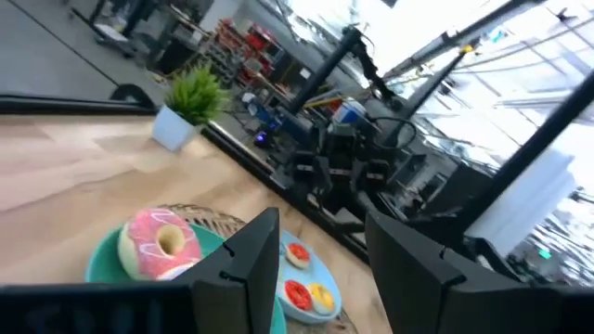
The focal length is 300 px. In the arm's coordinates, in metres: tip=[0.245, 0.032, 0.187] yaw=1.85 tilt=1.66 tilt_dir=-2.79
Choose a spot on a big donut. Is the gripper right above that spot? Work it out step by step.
Big donut: pixel (160, 250)
Where the gripper would land: below the image
Error right in the image ≈ -0.050 m
Error up in the image ≈ 0.118 m
Image right, in the arm's axes = (cos(yaw), sin(yaw)) = (cos(1.85), sin(1.85)) = (-0.276, 0.961)
Image up, in the arm's axes = (-sin(yaw), cos(yaw)) = (-0.961, -0.276)
Move = error right × image right + error up × image up = -0.050 × (-0.276, 0.961) + 0.118 × (-0.961, -0.276) = (-0.100, -0.081) m
Target = tip + move = (0.245, 0.032) + (-0.100, -0.081) = (0.145, -0.049) m
Length of the move = √((-0.100)² + (-0.081)²) = 0.129 m
Lined up (within 0.02 m)? 0.129 ≥ 0.02, so no
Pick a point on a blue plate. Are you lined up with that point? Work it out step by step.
Blue plate: pixel (316, 274)
Where the gripper would land: below the image
Error right in the image ≈ 0.134 m
Error up in the image ≈ 0.279 m
Image right, in the arm's axes = (cos(yaw), sin(yaw)) = (cos(1.85), sin(1.85)) = (-0.276, 0.961)
Image up, in the arm's axes = (-sin(yaw), cos(yaw)) = (-0.961, -0.276)
Move = error right × image right + error up × image up = 0.134 × (-0.276, 0.961) + 0.279 × (-0.961, -0.276) = (-0.305, 0.052) m
Target = tip + move = (0.245, 0.032) + (-0.305, 0.052) = (-0.060, 0.084) m
Length of the move = √((-0.305)² + 0.052²) = 0.309 m
Lined up (within 0.02 m)? 0.309 ≥ 0.02, so no
